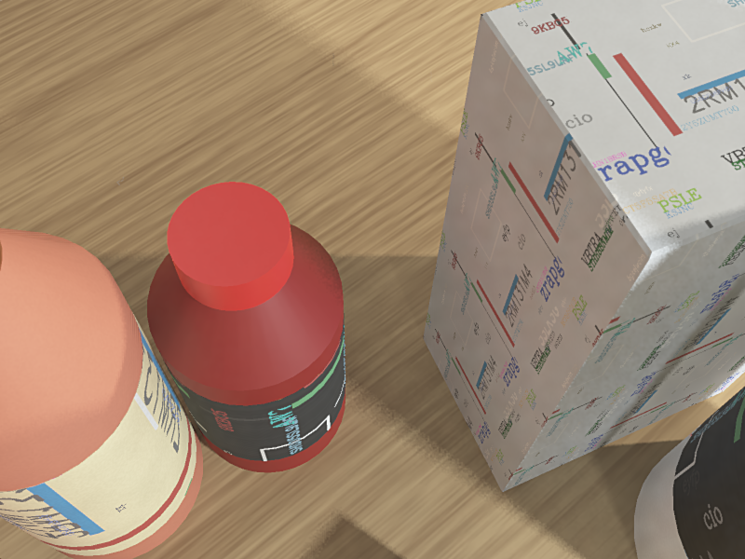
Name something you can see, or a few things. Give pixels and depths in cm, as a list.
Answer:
- bottle (250, 327): 21.1 cm

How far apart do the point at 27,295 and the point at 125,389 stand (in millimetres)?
37

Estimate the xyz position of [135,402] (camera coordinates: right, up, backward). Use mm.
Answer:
(-59, -31, -205)

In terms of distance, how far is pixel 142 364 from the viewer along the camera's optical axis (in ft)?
0.683

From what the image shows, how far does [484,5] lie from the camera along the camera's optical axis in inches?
15.85

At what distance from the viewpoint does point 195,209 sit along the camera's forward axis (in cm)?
20.5

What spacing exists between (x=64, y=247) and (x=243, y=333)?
4.8cm

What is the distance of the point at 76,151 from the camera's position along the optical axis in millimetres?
356

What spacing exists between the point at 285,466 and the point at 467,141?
14.0 cm

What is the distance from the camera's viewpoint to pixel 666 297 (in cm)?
17.0

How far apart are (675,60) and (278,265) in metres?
0.099

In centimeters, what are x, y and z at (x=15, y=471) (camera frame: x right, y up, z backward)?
(-7.9, -4.2, -18.2)

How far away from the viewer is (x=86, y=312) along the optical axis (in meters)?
0.184

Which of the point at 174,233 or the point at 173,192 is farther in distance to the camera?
the point at 173,192

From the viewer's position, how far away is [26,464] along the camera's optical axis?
7.13 inches

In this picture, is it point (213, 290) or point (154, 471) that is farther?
point (154, 471)

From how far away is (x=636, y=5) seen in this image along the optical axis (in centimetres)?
17.3

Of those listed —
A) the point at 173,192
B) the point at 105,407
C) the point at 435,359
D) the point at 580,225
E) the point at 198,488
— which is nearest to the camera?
the point at 580,225
